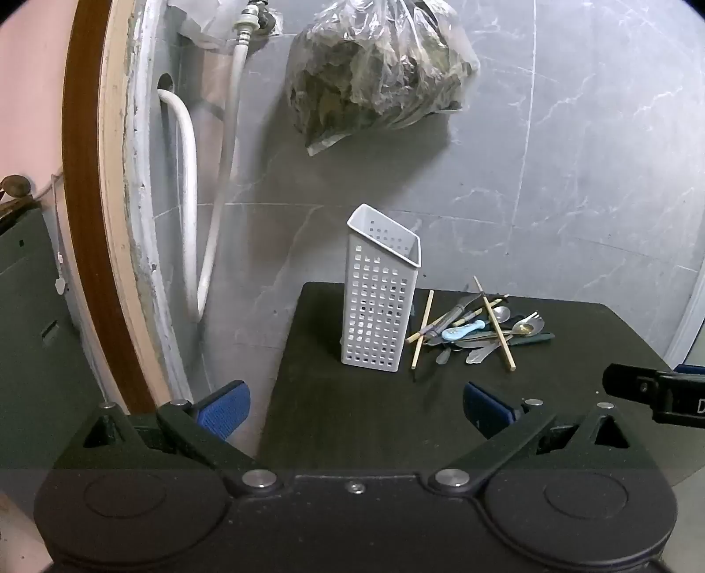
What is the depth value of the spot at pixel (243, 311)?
about 25.1 inches
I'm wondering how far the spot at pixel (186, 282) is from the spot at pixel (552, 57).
about 28.1 inches
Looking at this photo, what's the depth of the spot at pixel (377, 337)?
about 14.7 inches
